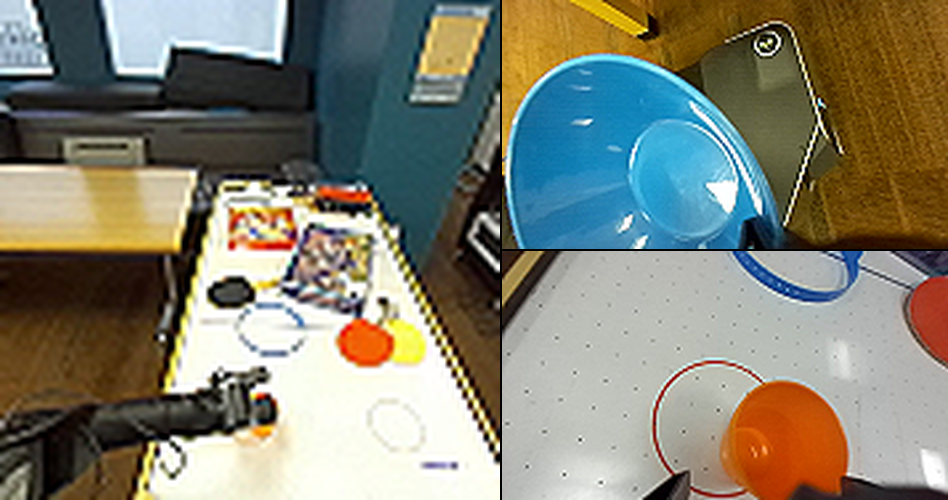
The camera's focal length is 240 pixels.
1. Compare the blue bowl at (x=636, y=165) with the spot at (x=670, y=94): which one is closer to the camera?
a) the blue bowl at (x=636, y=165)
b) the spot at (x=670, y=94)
b
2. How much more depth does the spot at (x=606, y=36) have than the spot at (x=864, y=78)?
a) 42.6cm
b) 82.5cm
a
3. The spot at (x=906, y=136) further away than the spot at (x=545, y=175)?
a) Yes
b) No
a
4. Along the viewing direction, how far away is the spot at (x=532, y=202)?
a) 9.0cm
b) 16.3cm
b
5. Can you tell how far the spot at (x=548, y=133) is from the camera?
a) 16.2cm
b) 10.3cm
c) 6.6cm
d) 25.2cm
a
